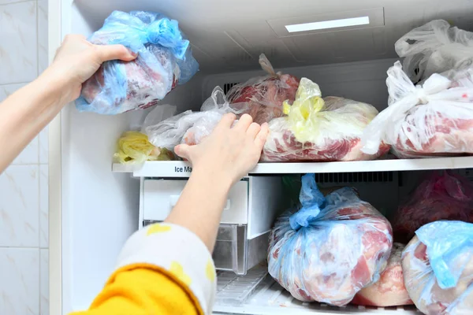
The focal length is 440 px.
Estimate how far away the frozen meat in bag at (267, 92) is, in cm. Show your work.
Edge pixels: (291, 74), (254, 121)
True size ≈ 11.6 cm
Size in the image = √((291 − 254)² + (121 − 74)²) = 60 px
Depth = focal length × true size ÷ size in the image = 440 × 11.6 ÷ 60 = 85.1 cm
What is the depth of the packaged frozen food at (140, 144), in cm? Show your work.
Edge pixels: (113, 157), (172, 153)
True size ≈ 10.8 cm
Size in the image = √((172 − 113)² + (157 − 153)²) = 59 px
Depth = focal length × true size ÷ size in the image = 440 × 10.8 ÷ 59 = 80.5 cm
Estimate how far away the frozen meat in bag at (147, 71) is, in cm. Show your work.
Edge pixels: (76, 107), (177, 21)
True size ≈ 21.3 cm
Size in the image = √((177 − 76)² + (107 − 21)²) = 133 px
Depth = focal length × true size ÷ size in the image = 440 × 21.3 ÷ 133 = 70.5 cm
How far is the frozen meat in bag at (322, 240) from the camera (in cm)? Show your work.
Edge pixels: (356, 191), (296, 298)
True size ≈ 19.6 cm
Size in the image = √((356 − 296)² + (298 − 191)²) = 123 px
Depth = focal length × true size ÷ size in the image = 440 × 19.6 ÷ 123 = 70.1 cm
